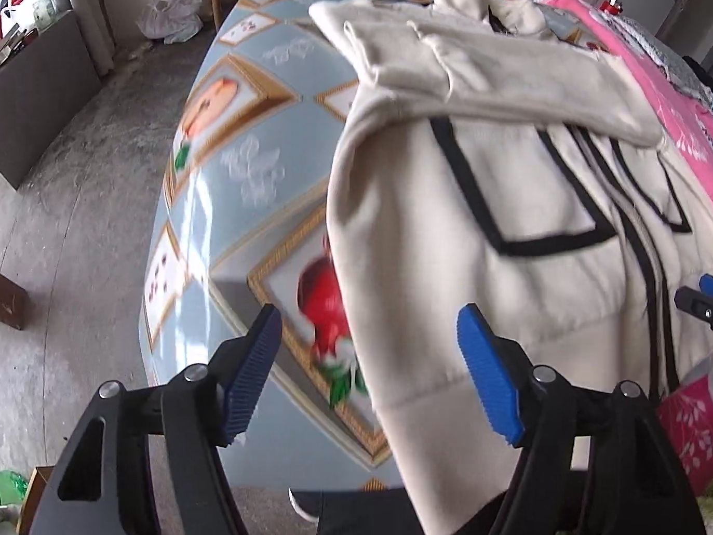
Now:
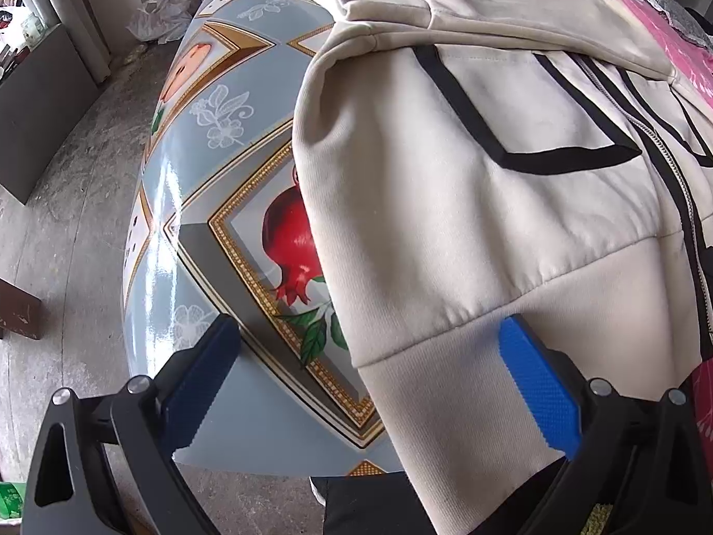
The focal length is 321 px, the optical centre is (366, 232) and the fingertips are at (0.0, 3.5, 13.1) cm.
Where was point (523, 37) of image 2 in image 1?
[528, 113]
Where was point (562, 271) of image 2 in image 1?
[536, 342]
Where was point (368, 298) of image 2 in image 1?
[387, 358]
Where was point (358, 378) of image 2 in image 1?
[375, 417]
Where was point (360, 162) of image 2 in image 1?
[383, 243]
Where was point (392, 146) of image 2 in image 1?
[408, 227]
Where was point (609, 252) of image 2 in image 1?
[575, 328]
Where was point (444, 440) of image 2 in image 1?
[437, 465]
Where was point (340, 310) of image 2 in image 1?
[363, 366]
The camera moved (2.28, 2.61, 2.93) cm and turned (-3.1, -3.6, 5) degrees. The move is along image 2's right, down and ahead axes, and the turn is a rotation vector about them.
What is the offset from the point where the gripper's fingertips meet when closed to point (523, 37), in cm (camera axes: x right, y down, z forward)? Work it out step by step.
Match in image 1: (528, 113)
Lens distortion: too large to triangulate
Estimated depth ≈ 20.6 cm
Right of the camera ≈ 13.0 cm
Down from the camera ≈ -16.2 cm
Offset = (right, down, depth) - fingertips = (13.0, -16.2, 20.6) - (0.0, 3.5, 13.1) = (13.0, -19.7, 7.5) cm
Between the fingers? no
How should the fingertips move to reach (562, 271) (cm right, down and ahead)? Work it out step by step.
Match in image 1: (536, 342)
Lens distortion: too large to triangulate
Estimated depth ≈ 11.2 cm
Right of the camera ≈ 7.9 cm
Down from the camera ≈ 1.6 cm
Offset = (right, down, depth) - fingertips = (7.9, 1.6, 11.2) - (0.0, 3.5, 13.1) = (7.9, -1.9, -1.9) cm
Between the fingers? no
